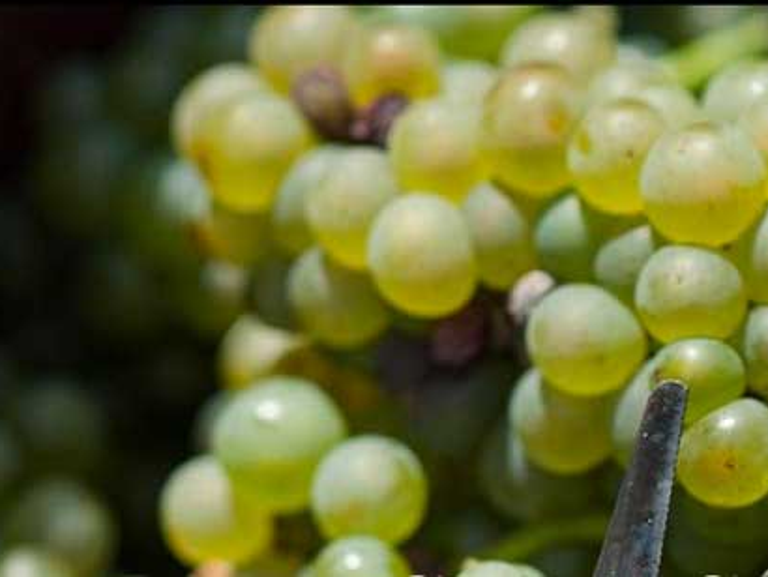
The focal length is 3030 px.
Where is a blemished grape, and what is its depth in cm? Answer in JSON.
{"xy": [276, 441], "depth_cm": 30.3}
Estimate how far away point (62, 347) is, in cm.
37.5
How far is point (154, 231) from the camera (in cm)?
35.3
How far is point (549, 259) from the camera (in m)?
0.299
